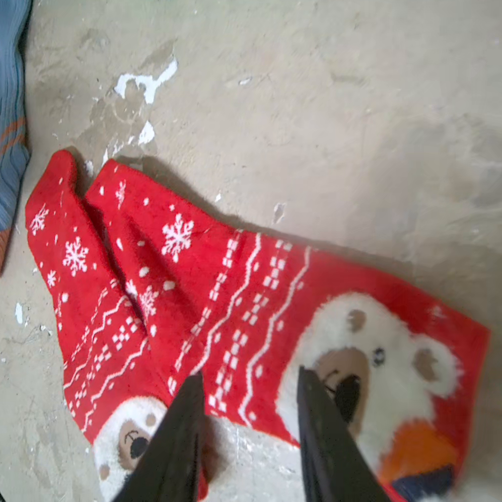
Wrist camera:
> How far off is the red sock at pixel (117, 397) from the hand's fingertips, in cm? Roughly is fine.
Something like 13cm.
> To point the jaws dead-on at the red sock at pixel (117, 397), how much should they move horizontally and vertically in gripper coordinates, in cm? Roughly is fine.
The gripper should go 7cm to the left and 9cm down.
